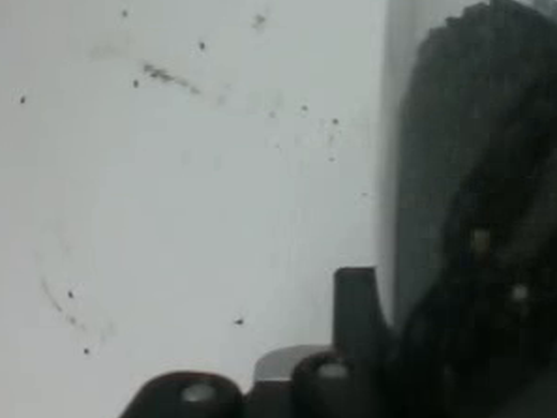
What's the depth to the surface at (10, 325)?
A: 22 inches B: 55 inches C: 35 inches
A: 22 inches
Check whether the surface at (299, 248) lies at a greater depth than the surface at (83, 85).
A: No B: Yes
A: No
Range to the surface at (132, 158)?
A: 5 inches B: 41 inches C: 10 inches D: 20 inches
D: 20 inches
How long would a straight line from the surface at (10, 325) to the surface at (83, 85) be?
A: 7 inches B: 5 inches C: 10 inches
B: 5 inches
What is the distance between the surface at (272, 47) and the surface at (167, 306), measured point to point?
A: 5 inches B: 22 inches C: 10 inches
A: 5 inches
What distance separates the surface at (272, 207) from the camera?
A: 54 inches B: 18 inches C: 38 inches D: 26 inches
B: 18 inches
